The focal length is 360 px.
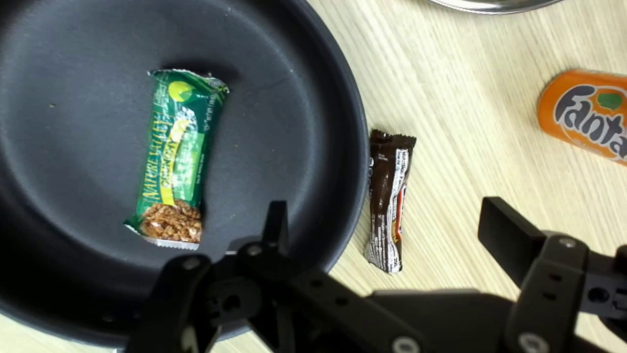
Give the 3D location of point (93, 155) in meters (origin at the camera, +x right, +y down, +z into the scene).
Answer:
(-0.164, -0.013, 0.262)

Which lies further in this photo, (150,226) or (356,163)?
(150,226)

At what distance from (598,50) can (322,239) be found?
10.33 inches

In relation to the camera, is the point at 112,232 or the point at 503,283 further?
the point at 503,283

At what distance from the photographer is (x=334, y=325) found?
77mm

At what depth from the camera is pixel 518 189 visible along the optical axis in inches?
12.74

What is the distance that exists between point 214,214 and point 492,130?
0.785ft

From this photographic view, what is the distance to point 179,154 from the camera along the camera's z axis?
0.802ft

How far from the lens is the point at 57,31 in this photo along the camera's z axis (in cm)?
22.9

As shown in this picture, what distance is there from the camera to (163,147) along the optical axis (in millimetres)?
242

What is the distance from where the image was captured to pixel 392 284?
1.149 ft

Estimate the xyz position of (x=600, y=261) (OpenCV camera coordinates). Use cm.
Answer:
(8.6, 2.7, 10.9)

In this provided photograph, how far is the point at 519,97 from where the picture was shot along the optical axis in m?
0.288

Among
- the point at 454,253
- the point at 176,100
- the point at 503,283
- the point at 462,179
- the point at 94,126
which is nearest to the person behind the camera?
the point at 176,100

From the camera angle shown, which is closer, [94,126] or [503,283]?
[94,126]

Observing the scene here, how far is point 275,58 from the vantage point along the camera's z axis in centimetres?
25.1

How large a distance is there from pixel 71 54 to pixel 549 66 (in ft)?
1.140

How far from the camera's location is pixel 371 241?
29.8 cm

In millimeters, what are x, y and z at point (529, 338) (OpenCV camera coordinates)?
(41, 32, 69)

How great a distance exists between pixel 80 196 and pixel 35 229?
0.133ft

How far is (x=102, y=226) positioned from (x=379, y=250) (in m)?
0.223

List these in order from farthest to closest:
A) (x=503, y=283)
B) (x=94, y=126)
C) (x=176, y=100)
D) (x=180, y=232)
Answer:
(x=503, y=283) > (x=180, y=232) > (x=94, y=126) > (x=176, y=100)

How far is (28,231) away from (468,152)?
350mm
